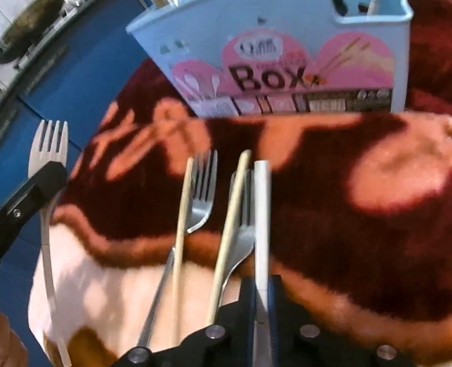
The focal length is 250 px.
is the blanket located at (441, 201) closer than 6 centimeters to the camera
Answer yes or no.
No.

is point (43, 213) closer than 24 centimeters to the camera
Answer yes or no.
Yes.

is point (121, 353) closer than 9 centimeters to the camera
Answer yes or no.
No.

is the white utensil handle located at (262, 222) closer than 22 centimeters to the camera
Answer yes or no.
Yes.

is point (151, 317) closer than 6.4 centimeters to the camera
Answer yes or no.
No.

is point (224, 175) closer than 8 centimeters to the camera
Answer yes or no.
No.

